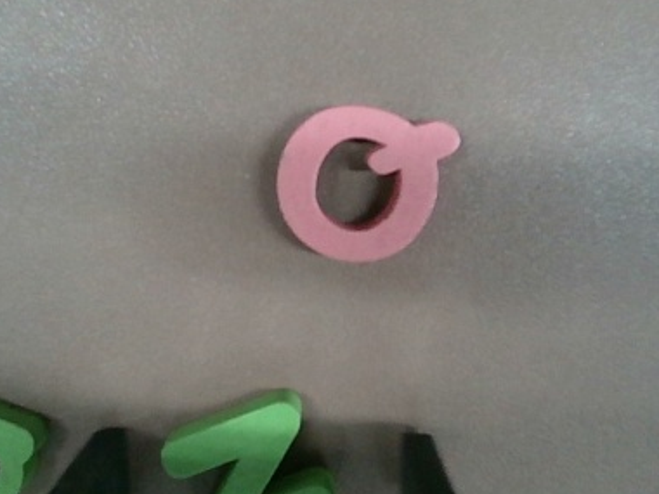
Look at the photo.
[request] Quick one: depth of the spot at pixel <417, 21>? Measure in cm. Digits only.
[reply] 14.1
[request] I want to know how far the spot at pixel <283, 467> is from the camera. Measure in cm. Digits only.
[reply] 15.6
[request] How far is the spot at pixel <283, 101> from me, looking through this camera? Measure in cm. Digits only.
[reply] 14.2
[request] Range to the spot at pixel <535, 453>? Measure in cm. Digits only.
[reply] 15.9
